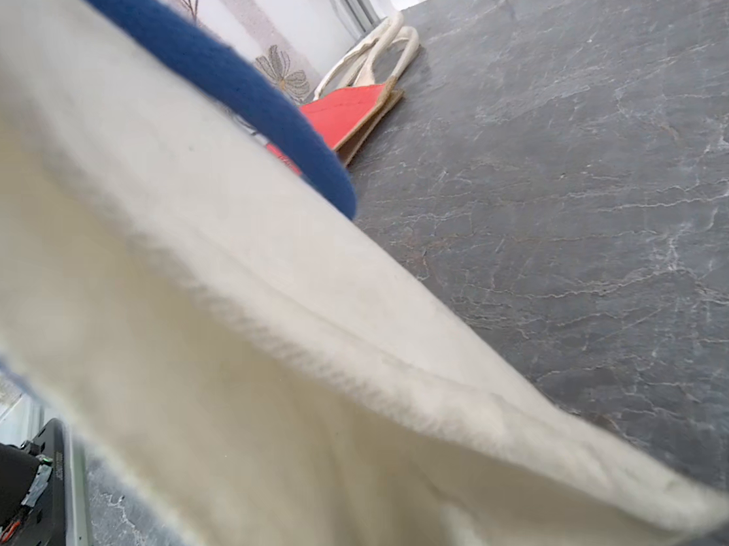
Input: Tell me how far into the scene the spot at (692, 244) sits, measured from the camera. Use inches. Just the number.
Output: 8
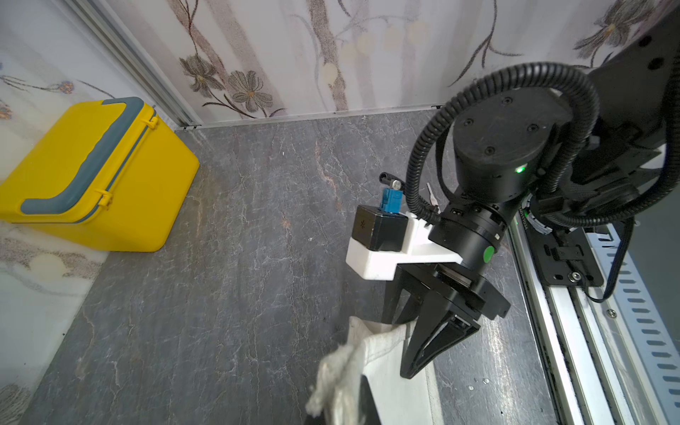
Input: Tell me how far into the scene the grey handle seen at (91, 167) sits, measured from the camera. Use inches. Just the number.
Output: 12
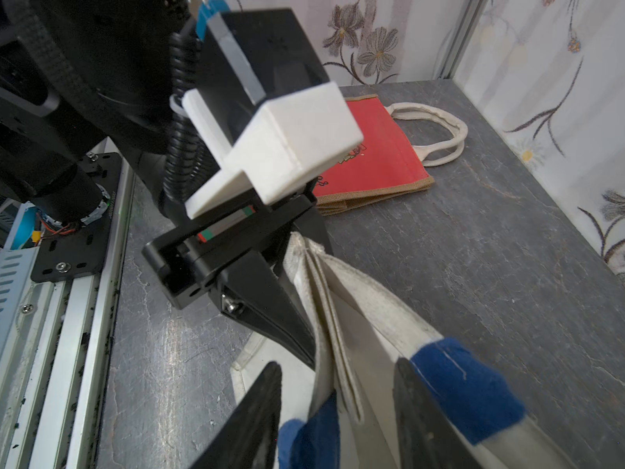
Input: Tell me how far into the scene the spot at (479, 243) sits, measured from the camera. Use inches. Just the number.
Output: 16
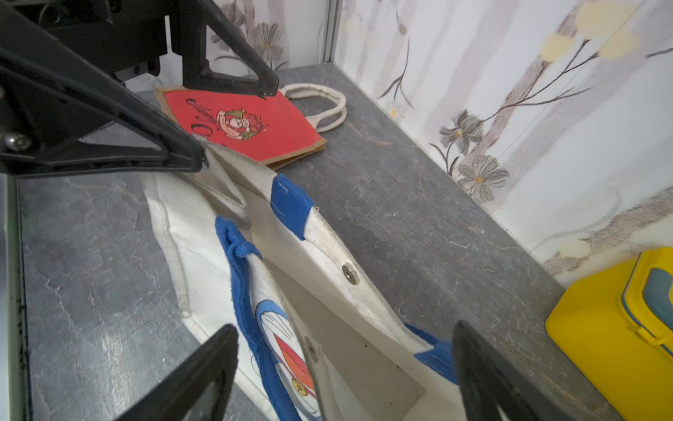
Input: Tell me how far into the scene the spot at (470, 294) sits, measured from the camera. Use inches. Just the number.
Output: 16
